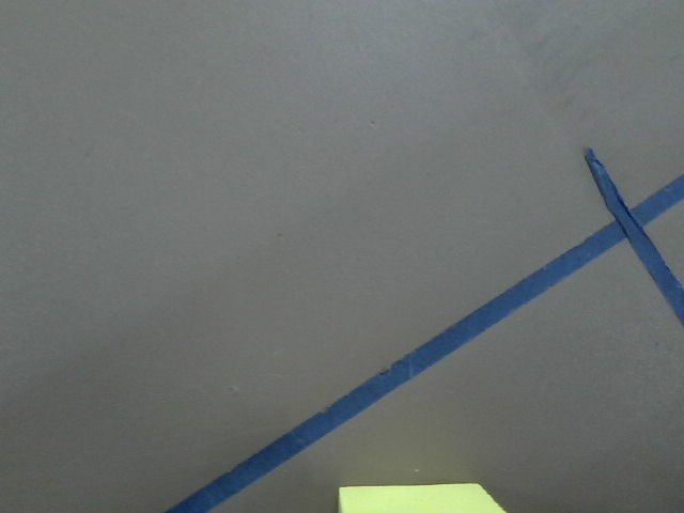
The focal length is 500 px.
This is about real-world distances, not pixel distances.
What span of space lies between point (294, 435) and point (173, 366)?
2.40 inches

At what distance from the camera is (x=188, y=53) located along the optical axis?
0.23 metres

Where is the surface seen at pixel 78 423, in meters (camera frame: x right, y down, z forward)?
(-0.113, 0.070, 0.212)

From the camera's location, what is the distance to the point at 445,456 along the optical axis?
0.723ft

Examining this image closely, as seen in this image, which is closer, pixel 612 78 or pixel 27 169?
pixel 27 169

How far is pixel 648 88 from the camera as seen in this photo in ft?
0.80

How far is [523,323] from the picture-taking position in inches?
9.01

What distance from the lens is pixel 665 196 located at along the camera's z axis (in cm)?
24.0

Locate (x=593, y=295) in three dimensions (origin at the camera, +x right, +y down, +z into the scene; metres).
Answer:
(0.117, 0.017, 0.232)

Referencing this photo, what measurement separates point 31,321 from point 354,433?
149 mm

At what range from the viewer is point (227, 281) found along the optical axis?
22.3cm

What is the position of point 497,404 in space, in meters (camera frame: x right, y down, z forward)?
(0.070, 0.065, 0.224)

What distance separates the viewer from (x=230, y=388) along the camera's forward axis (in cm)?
21.8

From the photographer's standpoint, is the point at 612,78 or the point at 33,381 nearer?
the point at 33,381

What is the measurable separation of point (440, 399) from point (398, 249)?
0.07 m

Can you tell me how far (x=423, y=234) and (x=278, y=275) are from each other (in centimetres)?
6.9

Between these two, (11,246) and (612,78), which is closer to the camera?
(11,246)

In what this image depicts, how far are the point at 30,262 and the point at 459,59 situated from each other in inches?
8.58

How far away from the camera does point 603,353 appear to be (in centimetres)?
23.0

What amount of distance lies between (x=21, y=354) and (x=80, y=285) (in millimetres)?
38

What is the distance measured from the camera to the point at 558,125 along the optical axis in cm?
24.0
